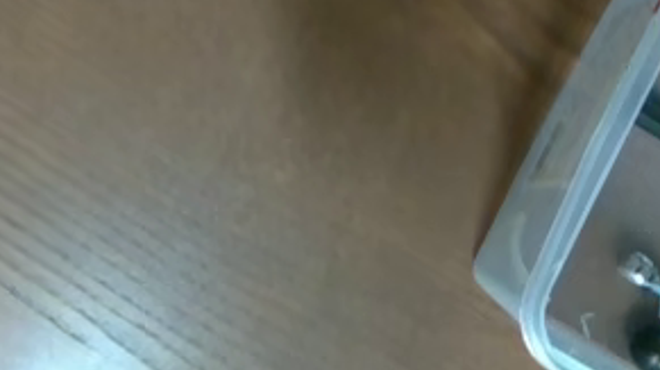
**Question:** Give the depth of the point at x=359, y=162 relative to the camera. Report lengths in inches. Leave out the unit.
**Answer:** 12.1

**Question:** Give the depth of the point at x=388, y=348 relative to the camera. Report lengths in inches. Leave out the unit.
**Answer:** 12.2

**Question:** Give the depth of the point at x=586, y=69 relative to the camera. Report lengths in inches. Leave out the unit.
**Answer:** 12.3

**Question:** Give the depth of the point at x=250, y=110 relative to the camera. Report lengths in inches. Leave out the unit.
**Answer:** 11.9

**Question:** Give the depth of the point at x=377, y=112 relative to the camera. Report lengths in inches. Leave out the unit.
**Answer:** 12.1

